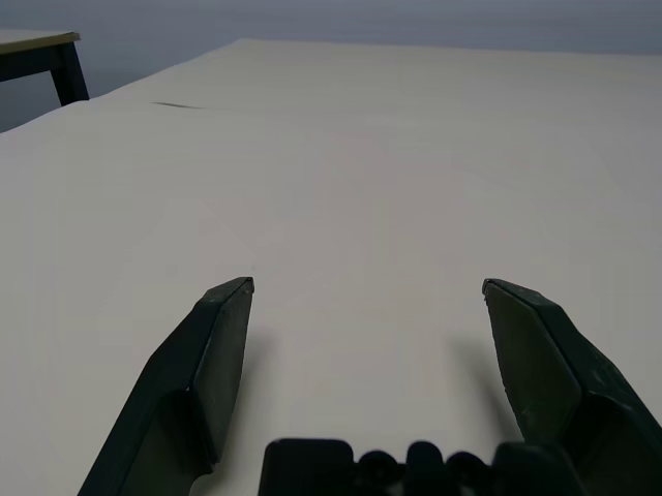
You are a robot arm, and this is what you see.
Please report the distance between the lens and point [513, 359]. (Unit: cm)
Roughly 10.1 centimetres
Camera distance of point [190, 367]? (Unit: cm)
Roughly 7.6 centimetres
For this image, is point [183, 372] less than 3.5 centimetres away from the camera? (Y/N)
N
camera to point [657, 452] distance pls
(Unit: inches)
Roughly 2.5 inches
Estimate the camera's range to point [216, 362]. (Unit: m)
Roughly 0.087 metres
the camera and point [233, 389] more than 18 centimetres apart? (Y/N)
N
